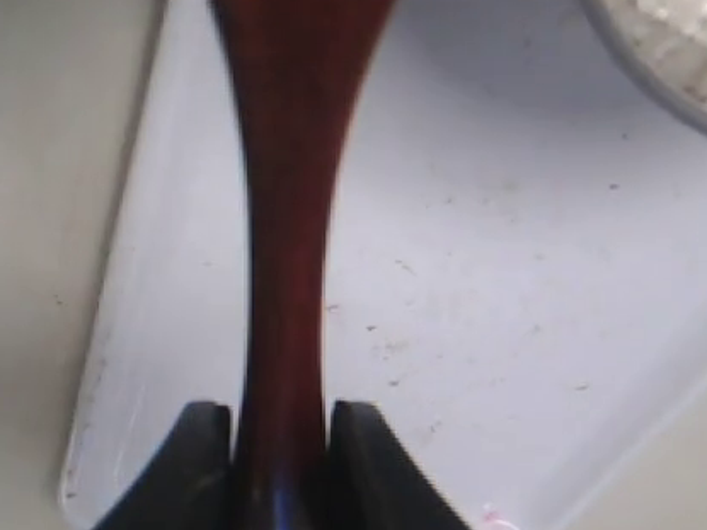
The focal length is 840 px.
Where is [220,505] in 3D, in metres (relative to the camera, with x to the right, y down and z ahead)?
(-0.015, 0.027, 0.096)

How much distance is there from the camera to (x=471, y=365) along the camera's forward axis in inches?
10.56

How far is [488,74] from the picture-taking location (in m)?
0.19

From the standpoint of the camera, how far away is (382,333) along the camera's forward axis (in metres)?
0.25

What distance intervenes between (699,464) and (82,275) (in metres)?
0.25

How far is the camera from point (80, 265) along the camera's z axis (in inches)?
8.47

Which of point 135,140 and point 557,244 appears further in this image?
point 557,244

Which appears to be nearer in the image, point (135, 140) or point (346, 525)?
point (346, 525)

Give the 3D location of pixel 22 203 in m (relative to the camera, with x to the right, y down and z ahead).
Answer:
(-0.080, -0.015, 0.198)

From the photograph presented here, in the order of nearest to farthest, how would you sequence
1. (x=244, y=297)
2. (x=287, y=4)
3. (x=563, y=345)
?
(x=287, y=4)
(x=244, y=297)
(x=563, y=345)

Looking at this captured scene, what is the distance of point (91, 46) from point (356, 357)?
12.5cm

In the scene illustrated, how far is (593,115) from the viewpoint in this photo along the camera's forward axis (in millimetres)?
205

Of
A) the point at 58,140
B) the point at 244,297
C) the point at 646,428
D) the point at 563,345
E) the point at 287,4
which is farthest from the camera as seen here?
the point at 646,428

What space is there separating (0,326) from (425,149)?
12.5 cm

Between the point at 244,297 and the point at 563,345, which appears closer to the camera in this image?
the point at 244,297

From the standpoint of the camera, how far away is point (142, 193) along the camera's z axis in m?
0.20

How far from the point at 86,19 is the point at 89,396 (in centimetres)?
12.3

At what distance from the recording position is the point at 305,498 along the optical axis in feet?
0.36

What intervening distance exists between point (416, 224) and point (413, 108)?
3.7 cm

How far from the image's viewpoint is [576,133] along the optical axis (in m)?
0.21

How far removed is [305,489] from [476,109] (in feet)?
0.38

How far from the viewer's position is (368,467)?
96 millimetres

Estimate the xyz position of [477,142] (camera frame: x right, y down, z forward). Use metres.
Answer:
(0.030, -0.030, 0.205)
